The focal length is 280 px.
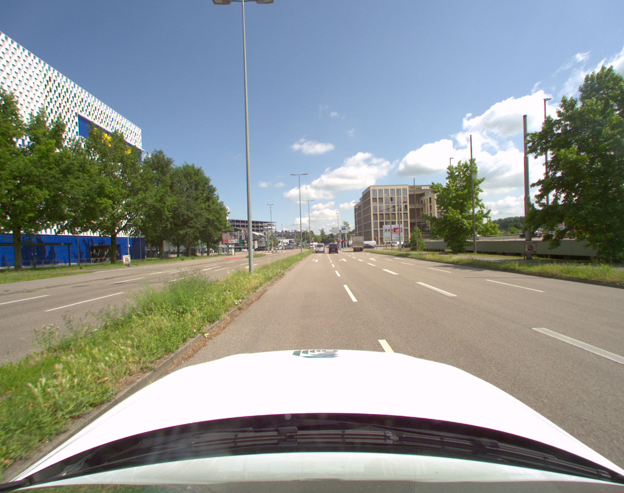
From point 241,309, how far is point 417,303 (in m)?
4.43

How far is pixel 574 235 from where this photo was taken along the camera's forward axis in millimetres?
15067

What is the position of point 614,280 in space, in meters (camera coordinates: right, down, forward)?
(10.01, 1.11, 9.19)

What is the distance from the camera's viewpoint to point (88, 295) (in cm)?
1032

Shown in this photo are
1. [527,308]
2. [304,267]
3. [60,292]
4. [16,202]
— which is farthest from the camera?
[16,202]

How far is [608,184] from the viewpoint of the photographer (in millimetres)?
14430

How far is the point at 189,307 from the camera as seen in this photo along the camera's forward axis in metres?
5.43

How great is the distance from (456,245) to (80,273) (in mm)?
34657

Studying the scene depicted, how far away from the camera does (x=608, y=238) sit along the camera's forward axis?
578 inches

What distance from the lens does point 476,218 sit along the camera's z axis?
29217mm

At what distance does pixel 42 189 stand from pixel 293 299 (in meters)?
26.9

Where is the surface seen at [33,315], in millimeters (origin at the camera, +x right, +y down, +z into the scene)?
(-7166, 1743, 7120)

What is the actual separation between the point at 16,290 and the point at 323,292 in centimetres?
1550

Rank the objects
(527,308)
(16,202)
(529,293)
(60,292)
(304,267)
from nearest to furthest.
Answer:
(527,308) → (529,293) → (60,292) → (304,267) → (16,202)

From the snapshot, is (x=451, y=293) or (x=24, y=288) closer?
(x=451, y=293)

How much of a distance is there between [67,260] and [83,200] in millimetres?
25581

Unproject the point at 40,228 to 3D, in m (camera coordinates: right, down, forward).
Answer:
(-23.61, -1.55, 24.02)

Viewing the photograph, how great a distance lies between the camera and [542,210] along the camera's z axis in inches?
625

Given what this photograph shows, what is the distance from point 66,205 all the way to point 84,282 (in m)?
13.8

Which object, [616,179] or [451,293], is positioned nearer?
[451,293]

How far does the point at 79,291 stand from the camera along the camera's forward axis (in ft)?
39.0

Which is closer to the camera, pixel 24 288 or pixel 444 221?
pixel 24 288

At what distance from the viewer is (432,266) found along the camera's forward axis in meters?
18.2
